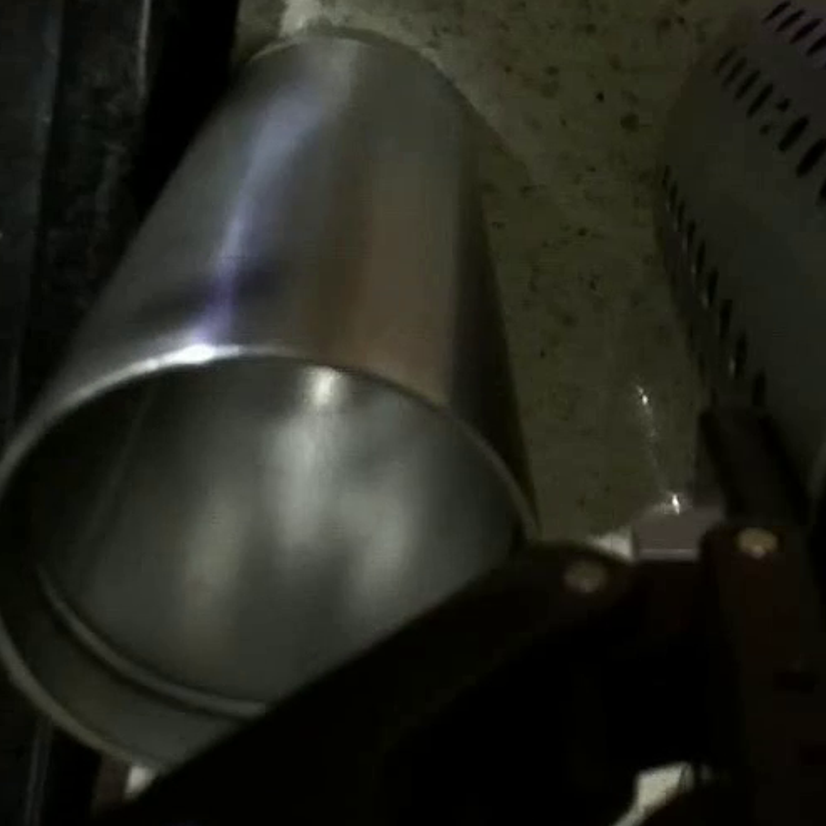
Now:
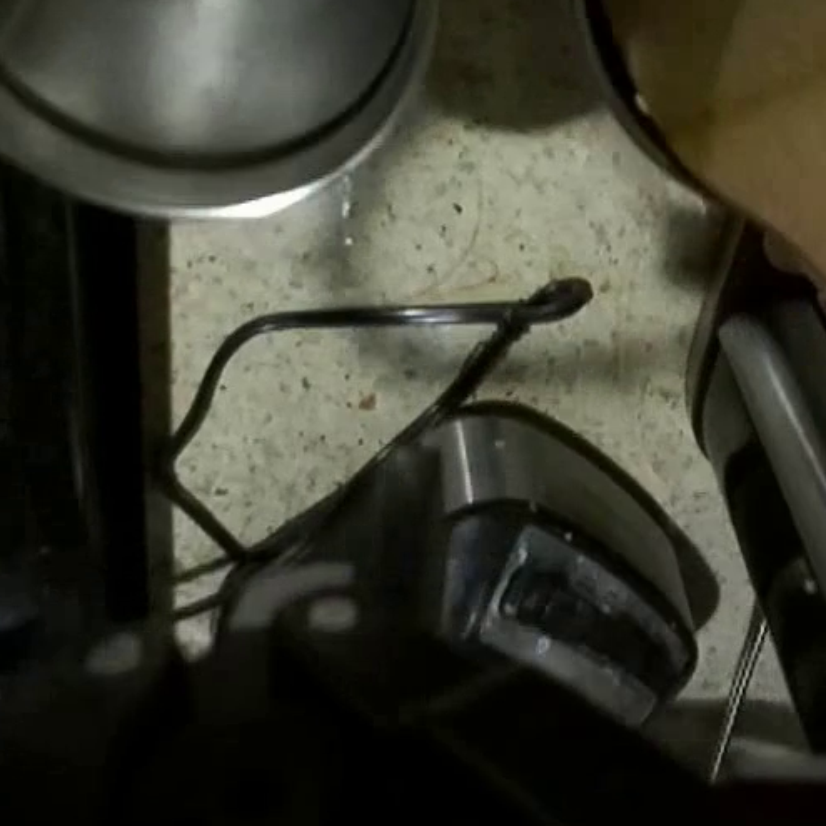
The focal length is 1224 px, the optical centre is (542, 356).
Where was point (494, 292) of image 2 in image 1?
hidden
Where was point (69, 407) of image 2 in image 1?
[25, 798]
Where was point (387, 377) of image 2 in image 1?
hidden
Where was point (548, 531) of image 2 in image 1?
out of view
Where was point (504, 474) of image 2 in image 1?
out of view
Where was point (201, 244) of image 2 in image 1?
hidden
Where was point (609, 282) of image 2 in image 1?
hidden
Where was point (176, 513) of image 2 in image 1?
out of view
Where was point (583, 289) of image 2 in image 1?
hidden
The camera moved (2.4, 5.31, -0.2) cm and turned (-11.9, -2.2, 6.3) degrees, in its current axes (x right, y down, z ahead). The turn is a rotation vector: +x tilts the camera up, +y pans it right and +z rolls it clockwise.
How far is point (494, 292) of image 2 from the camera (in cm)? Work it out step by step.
In image 1: hidden, so can't triangulate
Depth ≈ 46.0 cm
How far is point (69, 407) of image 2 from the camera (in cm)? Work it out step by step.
In image 1: (25, 798)
Lens distortion: small
Without the rotation = (25, 798) rotated by (11.9, 2.2, -6.3) degrees = (140, 570)
Shift in y = 570 − 407 = 163 px
Pixels from centre = 570 − 356 = 214 px
Depth = (focal length × move down − pixels from centre × move ahead) ÷ shift = (1224 × 5.31 − 214 × (-0.2)) ÷ 163 = (6499.44 − (-42.8)) ÷ 163 = 6542.24 ÷ 163 = 40.1 cm
